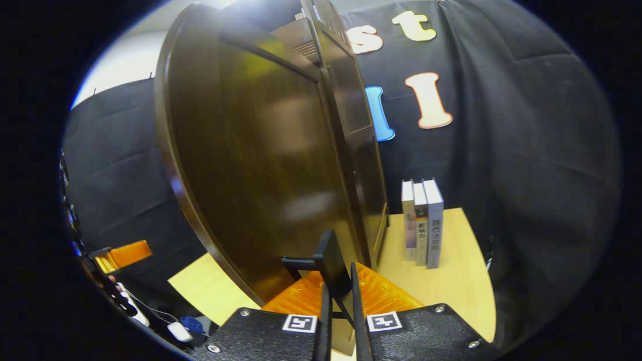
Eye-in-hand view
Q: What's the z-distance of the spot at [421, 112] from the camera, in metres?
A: 0.730 m
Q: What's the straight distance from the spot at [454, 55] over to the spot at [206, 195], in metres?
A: 1.041 m
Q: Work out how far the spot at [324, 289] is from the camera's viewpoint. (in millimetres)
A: 97 mm
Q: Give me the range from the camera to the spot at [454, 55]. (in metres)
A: 0.519 m
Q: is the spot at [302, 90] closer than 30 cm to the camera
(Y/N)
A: Y
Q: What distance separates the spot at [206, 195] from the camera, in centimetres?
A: 7.9 cm
